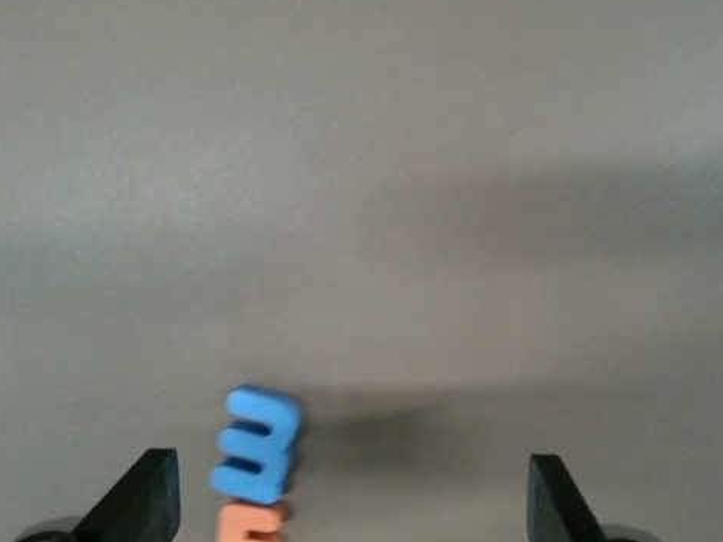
The distance from the camera to the spot at pixel (235, 172) comes out to 7.9 inches.
From the lens, the spot at pixel (467, 450) is about 8.0 inches away.
From where the picture was taken, the spot at pixel (324, 194) is about 7.8 inches away.
Seen from the camera, the spot at pixel (648, 389) lies at a depth of 7.5 inches.
The spot at pixel (499, 149) is more remote from the camera than the spot at pixel (550, 513) by 2.4 inches.
The distance from the camera to the spot at pixel (719, 185) comes out to 7.1 inches.
